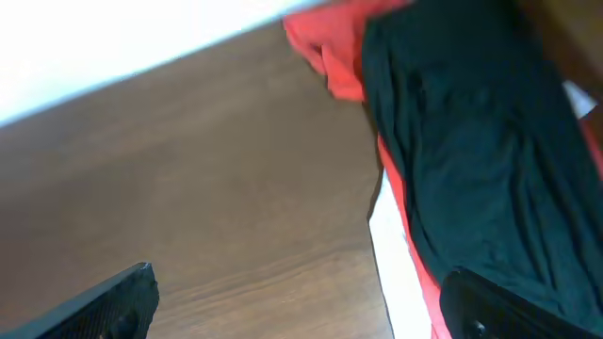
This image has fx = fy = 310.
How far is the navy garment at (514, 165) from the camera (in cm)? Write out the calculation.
Actual size ≈ 25.8 cm
Endpoints: (407, 201), (584, 143)
Size in pixels = √((584 - 407)² + (201 - 143)²) = 186 px
Distance = focal length × actual size / size in pixels = 310 × 25.8 / 186 = 43.0 cm
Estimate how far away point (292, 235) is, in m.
0.441
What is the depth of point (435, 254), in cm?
39.4
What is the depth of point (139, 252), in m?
0.459
